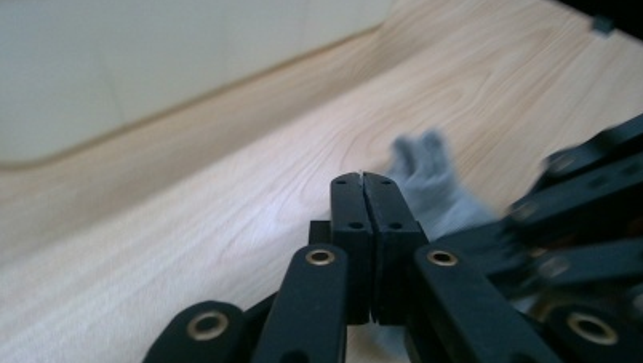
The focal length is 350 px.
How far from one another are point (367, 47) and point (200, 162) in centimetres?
16.1

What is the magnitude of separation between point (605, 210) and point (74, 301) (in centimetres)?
17.7

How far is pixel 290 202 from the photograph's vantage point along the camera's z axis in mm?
163

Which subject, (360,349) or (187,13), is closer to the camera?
(360,349)

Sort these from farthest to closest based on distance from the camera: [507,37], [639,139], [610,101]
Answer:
[507,37]
[610,101]
[639,139]

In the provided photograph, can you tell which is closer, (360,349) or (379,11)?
(360,349)

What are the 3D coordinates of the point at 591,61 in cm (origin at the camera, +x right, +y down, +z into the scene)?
(25.2, -11.2, 31.8)

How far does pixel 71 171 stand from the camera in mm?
152

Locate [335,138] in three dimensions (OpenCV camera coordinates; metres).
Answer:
(0.008, -0.024, 0.194)

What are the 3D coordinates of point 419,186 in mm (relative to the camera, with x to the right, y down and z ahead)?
(45, 2, 157)

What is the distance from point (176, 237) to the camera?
142mm

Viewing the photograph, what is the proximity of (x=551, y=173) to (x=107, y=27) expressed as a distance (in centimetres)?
16.9

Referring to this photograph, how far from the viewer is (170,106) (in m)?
0.18

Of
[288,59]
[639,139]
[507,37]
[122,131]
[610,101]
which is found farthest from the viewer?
[507,37]

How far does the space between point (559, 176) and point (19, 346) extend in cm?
18.3

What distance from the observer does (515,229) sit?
10.4cm

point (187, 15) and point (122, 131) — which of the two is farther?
point (122, 131)

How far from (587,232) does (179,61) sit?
17.3cm

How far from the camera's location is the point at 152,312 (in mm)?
124

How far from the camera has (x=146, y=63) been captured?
0.15 m

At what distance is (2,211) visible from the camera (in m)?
0.14

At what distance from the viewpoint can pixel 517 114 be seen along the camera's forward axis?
0.795ft

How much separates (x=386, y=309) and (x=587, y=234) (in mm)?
73
